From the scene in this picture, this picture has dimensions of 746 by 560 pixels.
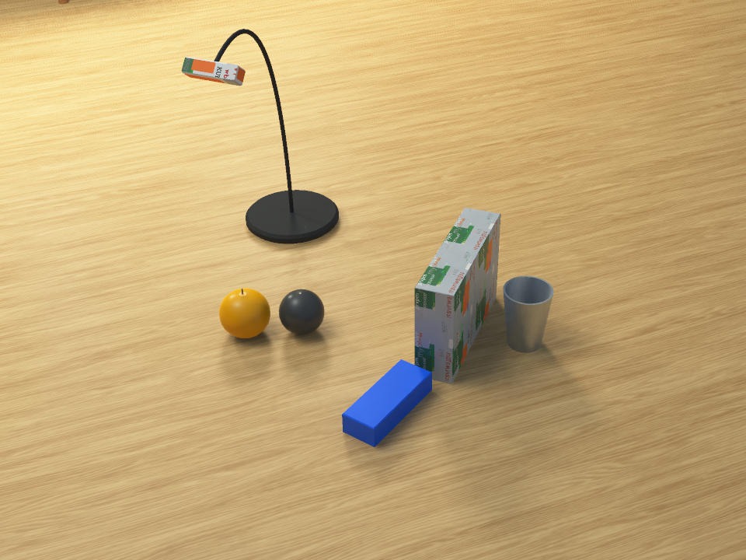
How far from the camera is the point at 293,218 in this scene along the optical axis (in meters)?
1.828

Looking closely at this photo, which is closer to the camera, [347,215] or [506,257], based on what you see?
[506,257]

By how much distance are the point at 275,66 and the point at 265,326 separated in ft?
3.461

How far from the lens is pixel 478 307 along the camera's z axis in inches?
60.52

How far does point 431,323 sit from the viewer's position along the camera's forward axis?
4.676 ft

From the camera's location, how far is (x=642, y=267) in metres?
1.708

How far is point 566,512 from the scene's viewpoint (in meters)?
1.270

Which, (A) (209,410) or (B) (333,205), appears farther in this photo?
(B) (333,205)

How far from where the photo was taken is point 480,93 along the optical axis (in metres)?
2.285

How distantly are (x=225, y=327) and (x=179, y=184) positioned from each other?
0.520 m

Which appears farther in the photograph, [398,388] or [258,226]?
[258,226]

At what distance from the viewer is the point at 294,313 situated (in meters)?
1.533

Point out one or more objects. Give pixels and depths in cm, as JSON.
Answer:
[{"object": "block", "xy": [387, 403], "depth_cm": 139.1}, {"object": "box", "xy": [456, 294], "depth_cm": 139.4}]

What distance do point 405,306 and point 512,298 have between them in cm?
18.7

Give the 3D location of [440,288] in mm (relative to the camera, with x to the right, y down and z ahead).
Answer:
(93, 12, 1397)

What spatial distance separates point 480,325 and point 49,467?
0.658 metres

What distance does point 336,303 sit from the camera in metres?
1.642

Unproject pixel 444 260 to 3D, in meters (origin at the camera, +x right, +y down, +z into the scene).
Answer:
(0.102, -0.027, 1.454)
